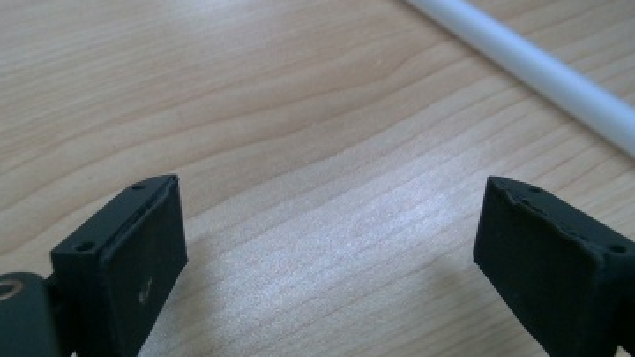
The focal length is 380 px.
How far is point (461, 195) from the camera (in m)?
0.122
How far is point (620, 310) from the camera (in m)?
0.061
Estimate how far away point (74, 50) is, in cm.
14.7
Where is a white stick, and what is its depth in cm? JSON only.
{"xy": [616, 121], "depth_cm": 12.8}
